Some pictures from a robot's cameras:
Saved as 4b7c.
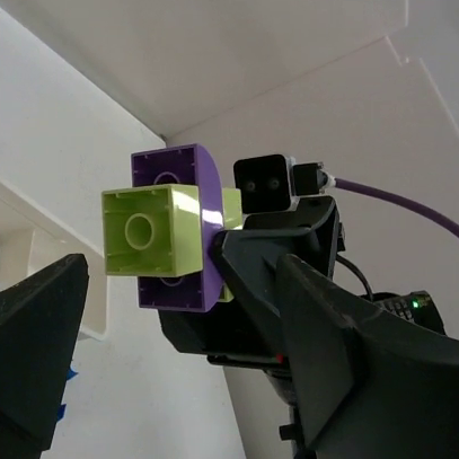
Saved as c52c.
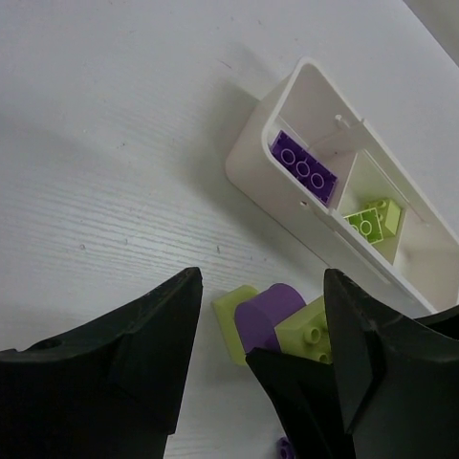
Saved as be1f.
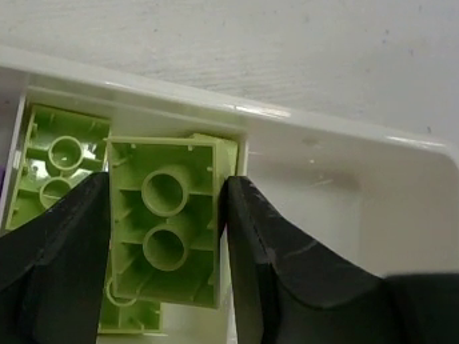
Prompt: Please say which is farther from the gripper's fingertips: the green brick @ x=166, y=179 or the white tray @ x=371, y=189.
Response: the white tray

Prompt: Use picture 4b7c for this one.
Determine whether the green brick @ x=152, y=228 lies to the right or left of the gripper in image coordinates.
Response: left

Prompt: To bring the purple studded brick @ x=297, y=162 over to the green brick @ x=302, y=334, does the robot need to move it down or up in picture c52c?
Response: down

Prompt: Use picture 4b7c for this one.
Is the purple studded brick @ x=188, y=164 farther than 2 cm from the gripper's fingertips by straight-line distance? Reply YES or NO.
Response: YES

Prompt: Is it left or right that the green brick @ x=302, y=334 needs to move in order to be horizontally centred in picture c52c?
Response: left

